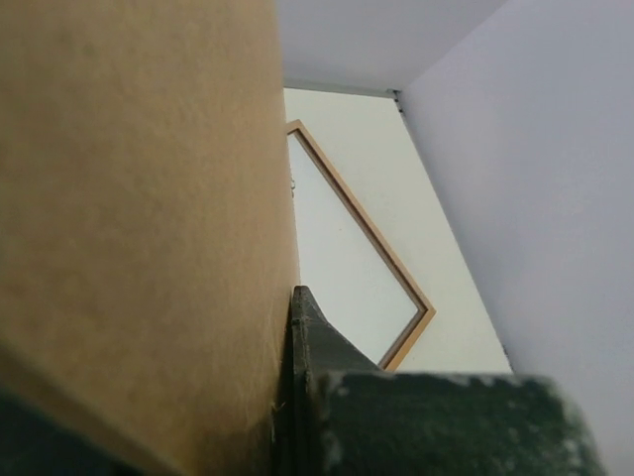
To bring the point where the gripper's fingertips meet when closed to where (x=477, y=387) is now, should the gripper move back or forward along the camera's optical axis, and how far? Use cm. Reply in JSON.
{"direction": "back", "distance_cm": 11.6}

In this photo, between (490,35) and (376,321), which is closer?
(376,321)

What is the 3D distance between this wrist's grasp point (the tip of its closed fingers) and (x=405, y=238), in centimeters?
73.7

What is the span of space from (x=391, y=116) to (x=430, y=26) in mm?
208

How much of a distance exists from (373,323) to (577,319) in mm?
439

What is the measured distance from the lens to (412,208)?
913 mm

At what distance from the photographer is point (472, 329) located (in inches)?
34.37

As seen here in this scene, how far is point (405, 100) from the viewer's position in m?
1.089

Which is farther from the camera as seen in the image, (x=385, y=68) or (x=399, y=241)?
(x=385, y=68)

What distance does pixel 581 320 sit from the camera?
84.9 centimetres

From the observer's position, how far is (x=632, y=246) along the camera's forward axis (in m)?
0.770

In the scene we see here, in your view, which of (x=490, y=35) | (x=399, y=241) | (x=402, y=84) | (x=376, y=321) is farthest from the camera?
(x=402, y=84)

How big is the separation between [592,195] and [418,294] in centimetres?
37.3

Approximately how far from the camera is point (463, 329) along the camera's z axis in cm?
85.6

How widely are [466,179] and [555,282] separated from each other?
0.288m

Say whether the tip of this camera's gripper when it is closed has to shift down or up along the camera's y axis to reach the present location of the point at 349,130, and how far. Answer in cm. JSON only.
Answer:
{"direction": "up", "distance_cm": 24.0}

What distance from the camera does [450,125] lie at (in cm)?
100.6

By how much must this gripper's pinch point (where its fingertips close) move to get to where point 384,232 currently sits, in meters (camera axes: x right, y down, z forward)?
(0.140, -0.029, 0.685)

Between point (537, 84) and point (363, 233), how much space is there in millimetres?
462

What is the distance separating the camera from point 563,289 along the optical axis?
867 millimetres

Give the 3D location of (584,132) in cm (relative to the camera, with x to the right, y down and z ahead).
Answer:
(49.6, -19.5, 80.4)

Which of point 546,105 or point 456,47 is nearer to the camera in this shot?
point 546,105

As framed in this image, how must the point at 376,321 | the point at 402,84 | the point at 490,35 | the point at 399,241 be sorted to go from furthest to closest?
1. the point at 402,84
2. the point at 490,35
3. the point at 399,241
4. the point at 376,321

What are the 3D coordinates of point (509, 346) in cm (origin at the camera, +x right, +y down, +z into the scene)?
(43.1, 24.3, 96.6)

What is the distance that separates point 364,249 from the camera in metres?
0.778

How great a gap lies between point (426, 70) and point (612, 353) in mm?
719

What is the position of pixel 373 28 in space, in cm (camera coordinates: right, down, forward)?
(10.6, -39.1, 80.5)
